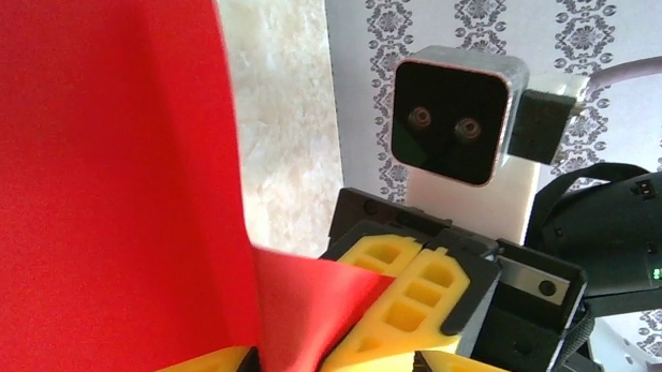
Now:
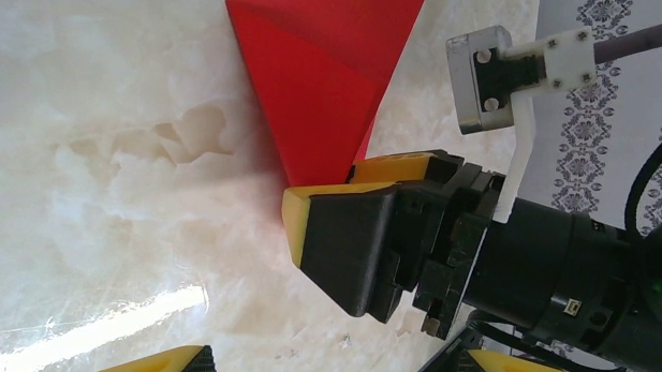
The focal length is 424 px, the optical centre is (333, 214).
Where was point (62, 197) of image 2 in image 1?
out of view
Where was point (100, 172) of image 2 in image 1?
out of view
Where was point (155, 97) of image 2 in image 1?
out of view
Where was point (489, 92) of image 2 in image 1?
moved
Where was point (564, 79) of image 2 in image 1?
moved
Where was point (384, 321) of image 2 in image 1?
moved
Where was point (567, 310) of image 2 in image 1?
out of view
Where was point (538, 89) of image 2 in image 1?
moved
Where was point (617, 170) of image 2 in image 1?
hidden
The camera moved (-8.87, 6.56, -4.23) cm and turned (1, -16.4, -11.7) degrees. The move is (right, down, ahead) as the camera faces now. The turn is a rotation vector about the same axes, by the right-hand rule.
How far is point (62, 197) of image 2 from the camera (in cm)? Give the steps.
Match in image 1: out of view, so can't triangulate
Depth by eye ≈ 16.7 cm
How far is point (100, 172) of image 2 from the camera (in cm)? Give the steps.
Match in image 1: out of view, so can't triangulate
Depth by eye ≈ 17.7 cm
